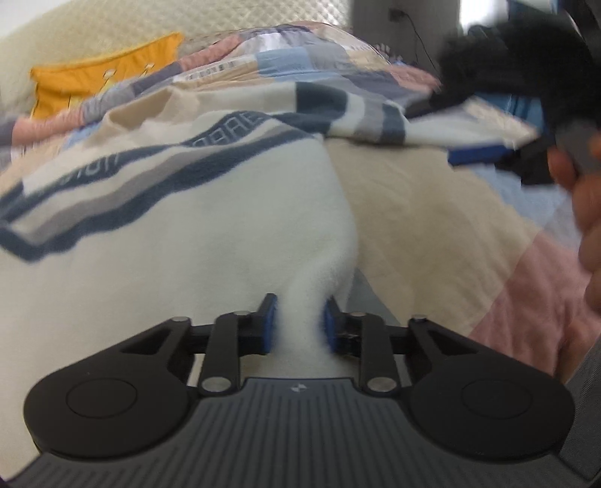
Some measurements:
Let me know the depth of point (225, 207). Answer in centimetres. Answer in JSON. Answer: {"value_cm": 21.4}
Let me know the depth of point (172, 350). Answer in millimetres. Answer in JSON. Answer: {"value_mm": 73}
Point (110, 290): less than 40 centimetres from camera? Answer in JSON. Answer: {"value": true}
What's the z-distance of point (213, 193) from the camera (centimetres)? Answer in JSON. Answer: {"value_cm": 22.8}
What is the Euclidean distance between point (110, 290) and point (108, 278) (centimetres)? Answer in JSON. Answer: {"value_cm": 1.4}
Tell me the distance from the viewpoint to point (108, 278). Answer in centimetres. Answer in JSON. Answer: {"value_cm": 17.5}
